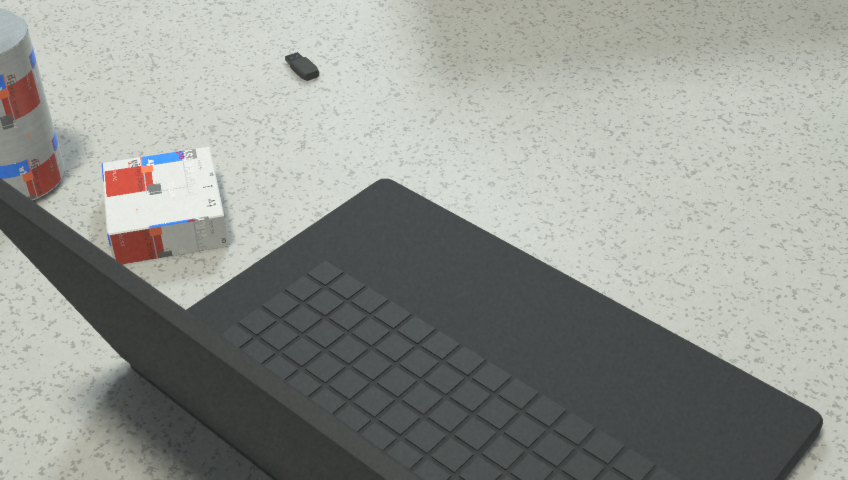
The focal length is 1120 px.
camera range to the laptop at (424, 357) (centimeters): 64.3
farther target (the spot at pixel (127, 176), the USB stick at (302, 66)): USB stick at (302, 66)
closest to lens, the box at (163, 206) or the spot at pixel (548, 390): spot at pixel (548, 390)
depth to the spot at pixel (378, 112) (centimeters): 85.5
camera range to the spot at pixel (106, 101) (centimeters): 86.8
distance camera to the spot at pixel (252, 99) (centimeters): 86.9
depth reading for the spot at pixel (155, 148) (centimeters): 82.1
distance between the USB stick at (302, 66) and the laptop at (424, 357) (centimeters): 33.6
